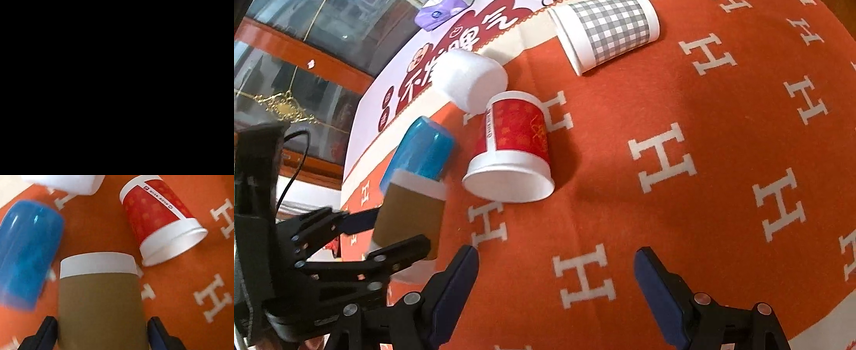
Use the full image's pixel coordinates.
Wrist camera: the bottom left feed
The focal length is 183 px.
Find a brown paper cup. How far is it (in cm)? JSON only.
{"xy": [101, 321], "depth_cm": 9.7}
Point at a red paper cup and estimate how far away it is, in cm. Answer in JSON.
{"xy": [161, 221], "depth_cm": 14.5}
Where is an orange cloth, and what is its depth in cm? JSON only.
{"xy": [211, 209], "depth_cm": 20.9}
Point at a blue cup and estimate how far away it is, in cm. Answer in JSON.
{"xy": [22, 259], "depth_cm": 15.9}
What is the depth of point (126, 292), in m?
0.105
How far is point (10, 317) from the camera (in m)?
0.204
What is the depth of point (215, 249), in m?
0.204
